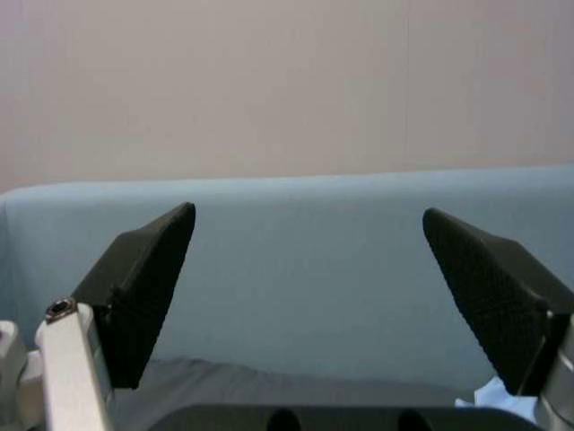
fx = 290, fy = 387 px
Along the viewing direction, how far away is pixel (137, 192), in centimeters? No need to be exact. about 45 cm
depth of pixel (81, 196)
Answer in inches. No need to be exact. about 18 in
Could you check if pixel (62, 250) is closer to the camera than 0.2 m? no
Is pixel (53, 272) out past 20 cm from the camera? yes
